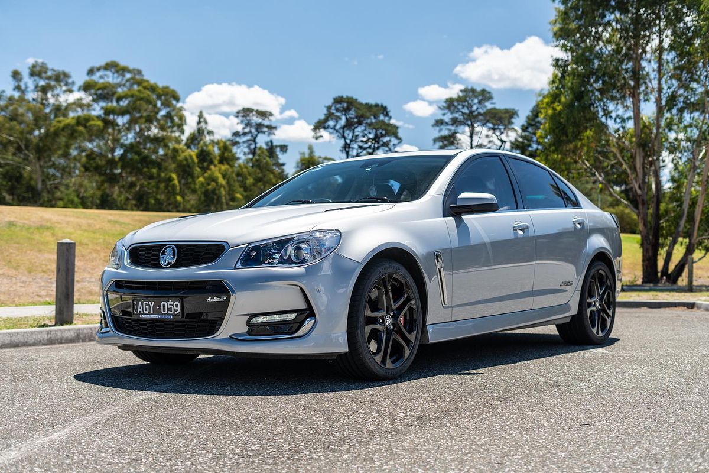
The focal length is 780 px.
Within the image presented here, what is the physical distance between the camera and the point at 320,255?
4.84 metres

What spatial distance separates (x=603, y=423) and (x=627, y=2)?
23.2m

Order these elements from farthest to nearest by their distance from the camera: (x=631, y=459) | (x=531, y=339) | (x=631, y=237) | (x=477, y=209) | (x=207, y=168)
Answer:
(x=207, y=168)
(x=631, y=237)
(x=531, y=339)
(x=477, y=209)
(x=631, y=459)

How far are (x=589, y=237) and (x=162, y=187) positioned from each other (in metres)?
55.6

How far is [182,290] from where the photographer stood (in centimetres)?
491

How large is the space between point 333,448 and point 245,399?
3.96ft

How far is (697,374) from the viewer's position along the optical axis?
221 inches

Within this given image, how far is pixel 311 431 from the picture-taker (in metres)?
3.86

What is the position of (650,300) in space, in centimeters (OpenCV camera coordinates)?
(488, 105, 1286)

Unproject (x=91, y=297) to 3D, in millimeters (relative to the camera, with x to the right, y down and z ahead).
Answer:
(-4959, 1152, 14703)

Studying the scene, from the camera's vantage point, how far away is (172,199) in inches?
2404

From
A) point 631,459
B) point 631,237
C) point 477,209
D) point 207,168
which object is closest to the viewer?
point 631,459

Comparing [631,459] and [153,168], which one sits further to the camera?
[153,168]

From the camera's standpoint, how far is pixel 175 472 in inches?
125

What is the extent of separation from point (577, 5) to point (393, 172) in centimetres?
2131

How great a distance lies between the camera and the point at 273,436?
12.3 ft

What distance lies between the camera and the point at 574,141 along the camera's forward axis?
26.0 metres

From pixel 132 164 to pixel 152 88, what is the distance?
6.18m

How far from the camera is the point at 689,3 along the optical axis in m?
22.7

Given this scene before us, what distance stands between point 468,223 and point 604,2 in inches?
834

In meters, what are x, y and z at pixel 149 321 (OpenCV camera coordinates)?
(-1.33, 0.55, 5.08)

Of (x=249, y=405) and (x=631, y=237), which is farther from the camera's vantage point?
(x=631, y=237)

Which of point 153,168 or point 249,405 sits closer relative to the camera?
point 249,405
